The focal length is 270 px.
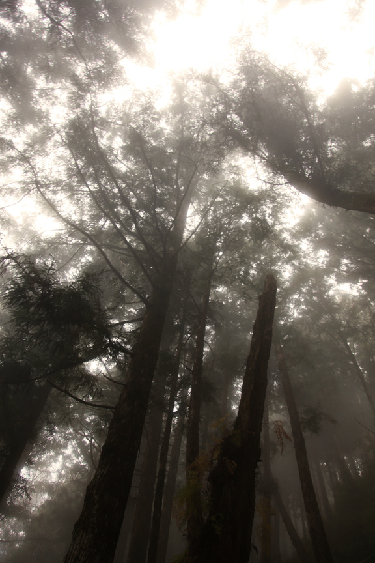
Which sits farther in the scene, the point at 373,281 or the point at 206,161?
the point at 373,281

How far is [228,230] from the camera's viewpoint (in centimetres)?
900

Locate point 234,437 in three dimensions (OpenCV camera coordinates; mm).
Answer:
(547, 1807, 3109)

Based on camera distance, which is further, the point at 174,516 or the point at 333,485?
the point at 333,485

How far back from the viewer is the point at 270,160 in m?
10.4

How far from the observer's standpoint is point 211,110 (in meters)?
10.7

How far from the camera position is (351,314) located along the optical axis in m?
17.5

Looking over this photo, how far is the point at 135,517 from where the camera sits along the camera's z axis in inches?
393

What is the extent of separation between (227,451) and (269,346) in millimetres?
1572

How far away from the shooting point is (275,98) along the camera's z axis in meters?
11.6

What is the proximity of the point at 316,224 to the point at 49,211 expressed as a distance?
1632 centimetres

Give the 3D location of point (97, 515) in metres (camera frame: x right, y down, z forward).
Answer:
(-1.27, 3.29, 3.78)

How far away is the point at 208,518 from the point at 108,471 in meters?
2.09

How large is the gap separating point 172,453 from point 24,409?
7.84 metres

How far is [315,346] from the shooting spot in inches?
827

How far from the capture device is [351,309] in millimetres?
17656

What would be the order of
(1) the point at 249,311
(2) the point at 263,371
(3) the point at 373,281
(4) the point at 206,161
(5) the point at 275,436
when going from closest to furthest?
(2) the point at 263,371 → (4) the point at 206,161 → (3) the point at 373,281 → (1) the point at 249,311 → (5) the point at 275,436

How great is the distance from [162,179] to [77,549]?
9.04m

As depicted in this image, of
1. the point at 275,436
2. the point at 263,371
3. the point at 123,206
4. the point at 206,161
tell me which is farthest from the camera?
the point at 275,436

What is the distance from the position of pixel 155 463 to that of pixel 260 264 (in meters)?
9.51

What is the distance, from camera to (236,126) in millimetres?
10516

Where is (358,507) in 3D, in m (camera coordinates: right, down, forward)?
(10.99, 14.54, 17.25)
